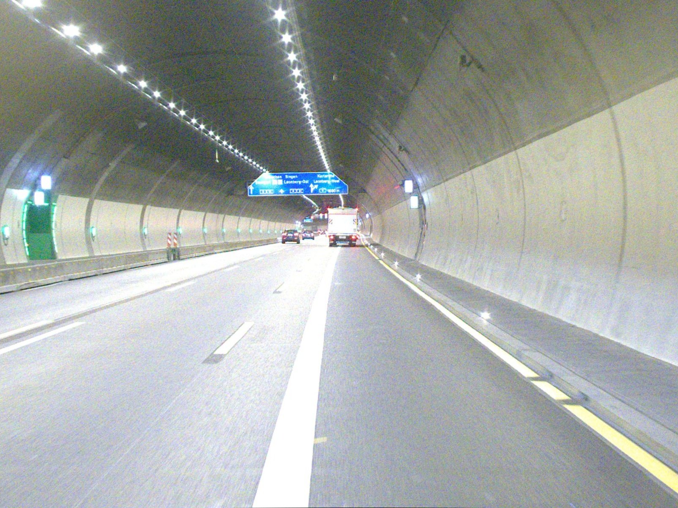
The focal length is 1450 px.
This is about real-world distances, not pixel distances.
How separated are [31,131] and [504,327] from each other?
1353 inches

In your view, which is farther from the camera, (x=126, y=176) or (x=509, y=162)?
(x=126, y=176)

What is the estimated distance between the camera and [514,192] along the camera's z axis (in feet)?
107

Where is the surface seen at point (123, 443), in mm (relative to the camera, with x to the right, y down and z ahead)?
(-1521, 1333, 10255)

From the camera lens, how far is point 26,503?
789cm

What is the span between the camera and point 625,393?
13.0 m

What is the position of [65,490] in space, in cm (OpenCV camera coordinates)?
(-157, 135, 833)

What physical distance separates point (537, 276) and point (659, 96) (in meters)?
11.3

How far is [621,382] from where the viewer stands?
13.8 m

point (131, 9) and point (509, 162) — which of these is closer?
point (509, 162)

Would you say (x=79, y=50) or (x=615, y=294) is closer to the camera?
(x=615, y=294)

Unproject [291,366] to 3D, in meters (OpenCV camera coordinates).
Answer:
(-0.52, 1.24, 16.05)

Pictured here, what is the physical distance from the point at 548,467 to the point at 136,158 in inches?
2714

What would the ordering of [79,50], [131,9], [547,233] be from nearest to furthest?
[547,233] → [131,9] → [79,50]

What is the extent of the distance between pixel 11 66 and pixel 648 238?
29.7 metres

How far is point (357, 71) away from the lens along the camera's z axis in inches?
1886

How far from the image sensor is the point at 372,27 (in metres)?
36.8

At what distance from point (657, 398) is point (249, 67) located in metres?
49.0

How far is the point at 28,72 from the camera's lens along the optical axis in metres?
45.7

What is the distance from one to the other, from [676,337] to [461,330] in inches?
263

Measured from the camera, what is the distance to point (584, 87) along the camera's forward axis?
819 inches

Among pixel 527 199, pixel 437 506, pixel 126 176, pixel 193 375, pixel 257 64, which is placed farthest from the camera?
pixel 126 176

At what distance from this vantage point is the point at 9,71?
43998 millimetres
